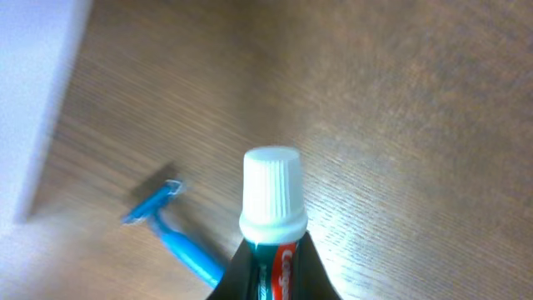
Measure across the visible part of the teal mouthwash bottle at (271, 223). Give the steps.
Real span ≈ 2.0 cm
Edge pixels: (240, 223), (306, 223)
Span in pixels = 306 - 240 = 66 px
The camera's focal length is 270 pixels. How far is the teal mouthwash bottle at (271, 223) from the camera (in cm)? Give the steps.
Distance = focal length * real span / span in pixels = 270 * 2.0 / 66 = 8.2 cm
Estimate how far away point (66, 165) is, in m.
0.161
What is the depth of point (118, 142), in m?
0.154
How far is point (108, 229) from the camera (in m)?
0.174
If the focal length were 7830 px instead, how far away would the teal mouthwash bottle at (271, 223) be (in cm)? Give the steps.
Distance = focal length * real span / span in pixels = 7830 * 2.0 / 66 = 237.3 cm
